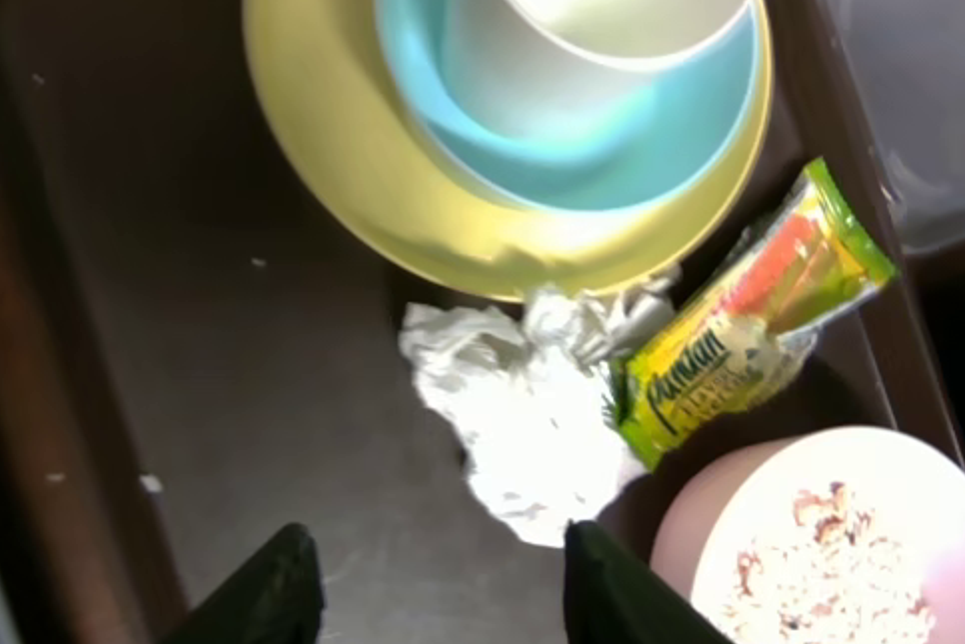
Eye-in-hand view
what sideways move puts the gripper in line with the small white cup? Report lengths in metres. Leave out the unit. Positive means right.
0.023
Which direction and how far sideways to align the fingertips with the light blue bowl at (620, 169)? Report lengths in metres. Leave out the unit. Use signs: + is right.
0.059
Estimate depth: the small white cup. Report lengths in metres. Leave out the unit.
0.159
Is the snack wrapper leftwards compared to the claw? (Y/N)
N
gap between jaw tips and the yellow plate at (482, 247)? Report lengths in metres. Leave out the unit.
0.144
